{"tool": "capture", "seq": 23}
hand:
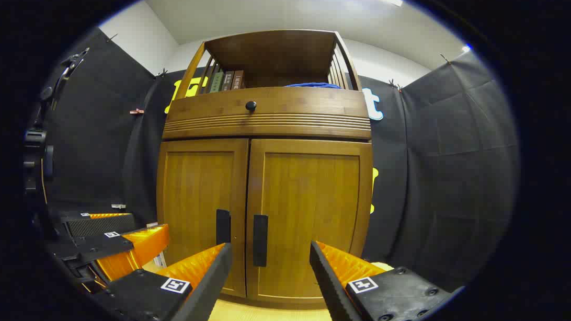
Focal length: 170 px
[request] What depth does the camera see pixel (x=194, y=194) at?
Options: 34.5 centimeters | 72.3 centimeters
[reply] 34.5 centimeters
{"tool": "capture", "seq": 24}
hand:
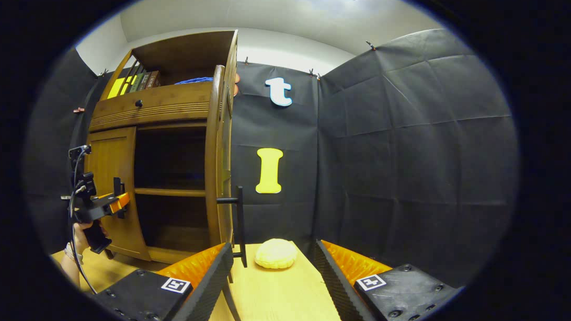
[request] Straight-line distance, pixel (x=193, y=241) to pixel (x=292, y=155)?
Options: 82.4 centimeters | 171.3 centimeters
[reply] 82.4 centimeters
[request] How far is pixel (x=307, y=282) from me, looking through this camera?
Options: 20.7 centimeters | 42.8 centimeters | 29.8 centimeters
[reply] 42.8 centimeters
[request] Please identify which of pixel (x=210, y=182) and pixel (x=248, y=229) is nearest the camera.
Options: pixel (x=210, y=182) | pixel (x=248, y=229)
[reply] pixel (x=210, y=182)
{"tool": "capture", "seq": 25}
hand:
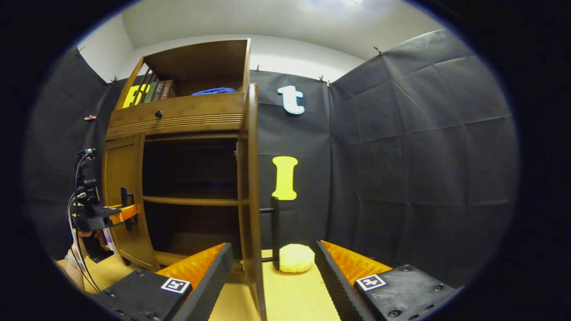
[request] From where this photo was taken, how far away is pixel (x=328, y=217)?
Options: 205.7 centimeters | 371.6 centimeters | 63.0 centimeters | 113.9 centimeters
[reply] 113.9 centimeters
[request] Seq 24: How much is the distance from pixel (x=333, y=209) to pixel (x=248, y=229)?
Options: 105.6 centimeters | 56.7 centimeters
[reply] 56.7 centimeters
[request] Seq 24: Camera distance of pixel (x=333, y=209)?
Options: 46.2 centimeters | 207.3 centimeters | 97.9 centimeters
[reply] 97.9 centimeters
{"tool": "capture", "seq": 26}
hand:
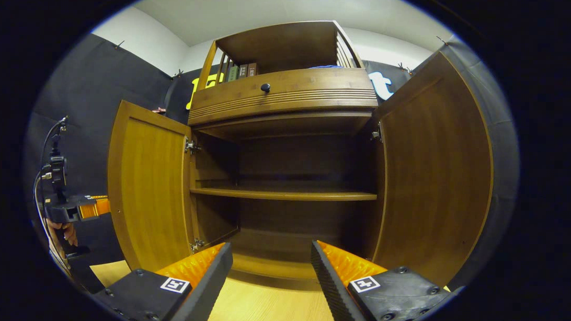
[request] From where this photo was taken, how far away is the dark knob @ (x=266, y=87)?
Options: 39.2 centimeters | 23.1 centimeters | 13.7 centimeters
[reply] 39.2 centimeters
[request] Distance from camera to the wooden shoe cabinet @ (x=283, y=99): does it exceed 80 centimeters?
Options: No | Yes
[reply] No
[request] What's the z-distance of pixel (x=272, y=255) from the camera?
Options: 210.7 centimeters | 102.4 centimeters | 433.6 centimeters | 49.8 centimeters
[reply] 49.8 centimeters
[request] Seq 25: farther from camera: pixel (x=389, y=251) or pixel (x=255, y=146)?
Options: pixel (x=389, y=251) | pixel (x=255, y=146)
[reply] pixel (x=389, y=251)
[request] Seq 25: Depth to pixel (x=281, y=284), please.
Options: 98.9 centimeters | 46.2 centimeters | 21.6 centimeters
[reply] 46.2 centimeters
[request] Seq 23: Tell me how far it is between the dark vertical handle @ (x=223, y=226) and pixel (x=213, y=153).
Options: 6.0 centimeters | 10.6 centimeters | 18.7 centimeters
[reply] 18.7 centimeters
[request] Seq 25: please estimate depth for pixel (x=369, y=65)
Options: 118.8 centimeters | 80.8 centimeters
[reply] 80.8 centimeters
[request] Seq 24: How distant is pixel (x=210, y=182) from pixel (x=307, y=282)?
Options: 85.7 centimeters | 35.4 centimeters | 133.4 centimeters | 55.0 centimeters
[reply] 55.0 centimeters
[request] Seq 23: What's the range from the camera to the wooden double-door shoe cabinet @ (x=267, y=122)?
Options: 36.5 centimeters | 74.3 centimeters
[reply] 36.5 centimeters
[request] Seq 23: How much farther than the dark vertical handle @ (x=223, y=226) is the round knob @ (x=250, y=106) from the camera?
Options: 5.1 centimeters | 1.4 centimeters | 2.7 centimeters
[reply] 5.1 centimeters
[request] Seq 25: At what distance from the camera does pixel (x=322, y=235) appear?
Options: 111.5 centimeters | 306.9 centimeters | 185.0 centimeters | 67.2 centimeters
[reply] 111.5 centimeters
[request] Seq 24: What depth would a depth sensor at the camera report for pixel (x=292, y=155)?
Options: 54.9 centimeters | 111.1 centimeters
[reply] 111.1 centimeters
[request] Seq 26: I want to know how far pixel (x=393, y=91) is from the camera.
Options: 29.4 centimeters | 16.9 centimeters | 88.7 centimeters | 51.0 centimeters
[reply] 88.7 centimeters
